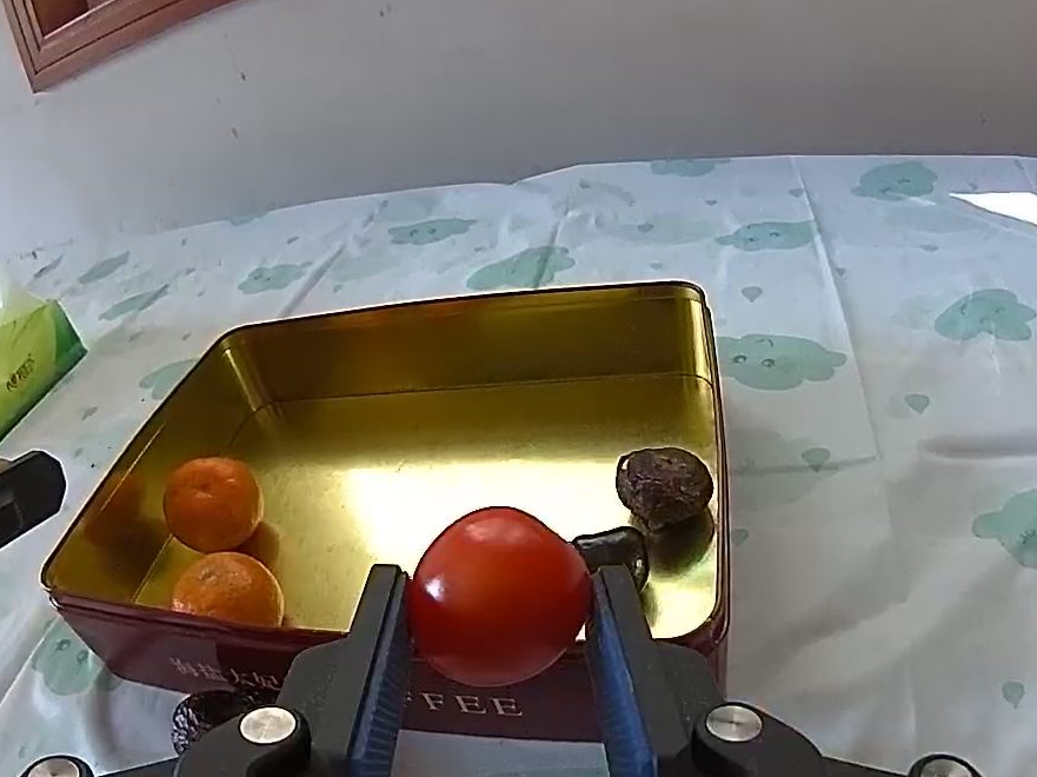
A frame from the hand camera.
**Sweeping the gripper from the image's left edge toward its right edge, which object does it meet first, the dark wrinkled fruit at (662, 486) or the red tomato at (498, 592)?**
the red tomato

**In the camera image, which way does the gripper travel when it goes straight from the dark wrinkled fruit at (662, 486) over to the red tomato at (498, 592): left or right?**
left

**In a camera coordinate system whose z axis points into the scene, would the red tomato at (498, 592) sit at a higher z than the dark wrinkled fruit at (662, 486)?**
no

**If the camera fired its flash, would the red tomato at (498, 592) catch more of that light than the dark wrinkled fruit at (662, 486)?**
yes

